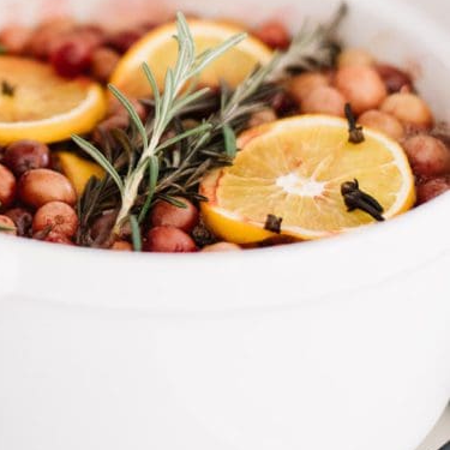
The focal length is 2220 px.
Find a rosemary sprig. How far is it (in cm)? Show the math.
Location: (187, 129)
Edge pixels: (82, 217), (342, 5)
Size in the image = sqrt((342 - 82)^2 + (217 - 5)^2) = 335 px
True size: about 11.2 cm
Depth = focal length * true size / size in the image = 2220 * 11.2 / 335 = 74.2 cm
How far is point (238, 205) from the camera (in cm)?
71.9
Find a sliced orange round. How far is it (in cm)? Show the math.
Location: (305, 183)
Edge pixels: (202, 204), (408, 162)
Size in the image = sqrt((408 - 202)^2 + (204 - 162)^2) = 210 px
True size: about 6.8 cm
Depth = focal length * true size / size in the image = 2220 * 6.8 / 210 = 71.9 cm
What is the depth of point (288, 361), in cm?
63.6
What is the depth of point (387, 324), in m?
0.645
